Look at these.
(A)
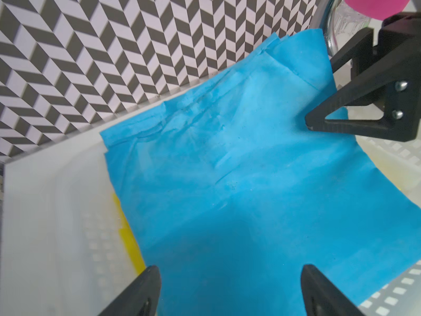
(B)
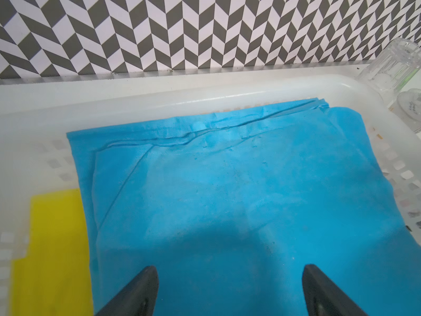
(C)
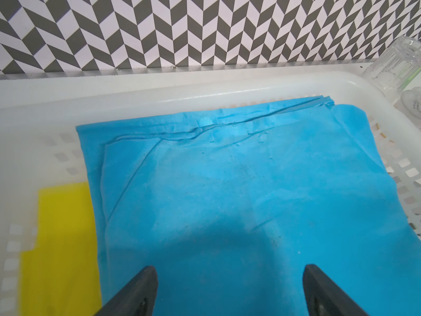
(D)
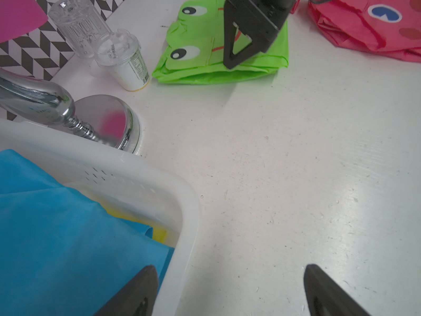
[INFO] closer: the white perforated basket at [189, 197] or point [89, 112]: the white perforated basket at [189, 197]
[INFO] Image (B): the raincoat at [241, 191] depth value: 14 cm
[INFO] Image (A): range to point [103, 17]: 26 cm
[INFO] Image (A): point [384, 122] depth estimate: 14 cm
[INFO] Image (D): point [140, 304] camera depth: 7 cm
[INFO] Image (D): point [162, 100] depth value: 31 cm
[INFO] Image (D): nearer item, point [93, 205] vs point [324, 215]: point [93, 205]
